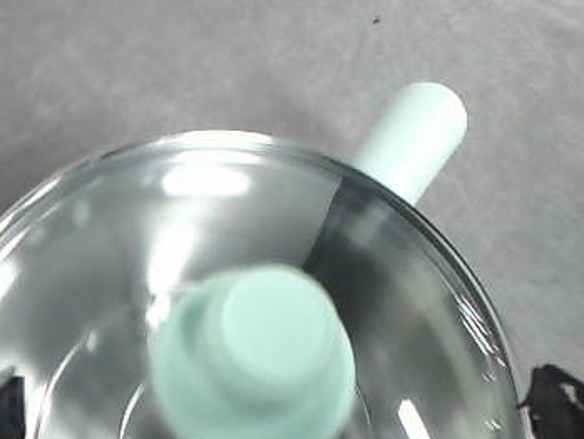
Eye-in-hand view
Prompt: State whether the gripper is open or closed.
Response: Open

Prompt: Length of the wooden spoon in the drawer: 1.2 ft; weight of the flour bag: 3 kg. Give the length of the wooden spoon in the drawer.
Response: 1.2 ft

Prompt: Give me the depth of the knob at pixel (253, 369).
Response: Its depth is about 162 millimeters.

Prompt: Looking at this photo, would you say the spot at pixel (116, 111) is nearer to the camera than the lid at pixel (218, 379)?
Response: No.

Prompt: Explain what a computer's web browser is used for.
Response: A web browser is used to open and view websites.

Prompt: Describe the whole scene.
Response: A pot or pan with a clear lid sits on a mottled grey surface, seen from above. The lid has a mint-green knob, and a matching mint-green handle sticks out toward the upper right. Dark gripper tips show at the lower left and right edges.

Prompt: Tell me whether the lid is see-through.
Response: Yes, the lid is made of clear, see-through material.

